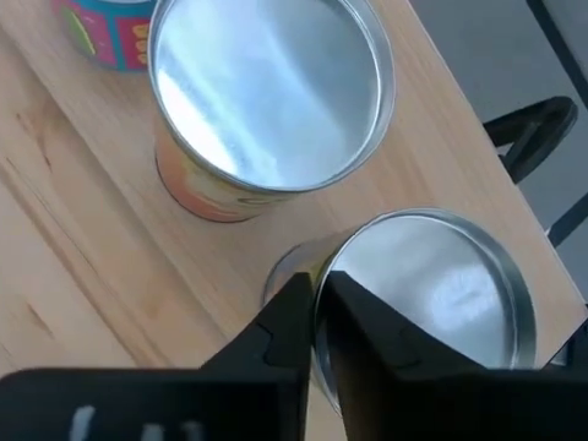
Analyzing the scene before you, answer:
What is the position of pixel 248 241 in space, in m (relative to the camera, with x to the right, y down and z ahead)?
(-0.022, 0.010, 0.189)

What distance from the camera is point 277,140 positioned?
3.82 inches

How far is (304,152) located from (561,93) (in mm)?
1672

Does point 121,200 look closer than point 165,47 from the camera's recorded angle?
No

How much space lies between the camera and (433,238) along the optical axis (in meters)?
0.117

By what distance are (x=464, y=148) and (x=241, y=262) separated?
0.144 meters

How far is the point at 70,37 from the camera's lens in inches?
6.89

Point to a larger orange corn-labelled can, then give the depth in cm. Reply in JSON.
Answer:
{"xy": [271, 99], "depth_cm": 9.8}

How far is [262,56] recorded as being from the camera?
0.097 m

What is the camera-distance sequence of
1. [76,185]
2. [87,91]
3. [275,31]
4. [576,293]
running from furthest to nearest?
[576,293]
[76,185]
[87,91]
[275,31]

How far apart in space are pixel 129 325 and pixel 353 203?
13.5 cm

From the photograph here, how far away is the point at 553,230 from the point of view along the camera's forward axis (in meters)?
1.328

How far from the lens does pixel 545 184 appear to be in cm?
134.2

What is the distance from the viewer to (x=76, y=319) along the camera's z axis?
0.202 meters

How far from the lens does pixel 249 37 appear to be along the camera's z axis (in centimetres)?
9.6

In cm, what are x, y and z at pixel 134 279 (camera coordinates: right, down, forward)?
(-8.7, 3.2, 21.2)

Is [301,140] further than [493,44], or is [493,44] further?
[493,44]

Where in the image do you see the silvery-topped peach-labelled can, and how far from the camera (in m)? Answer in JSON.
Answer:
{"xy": [437, 294], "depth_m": 0.117}
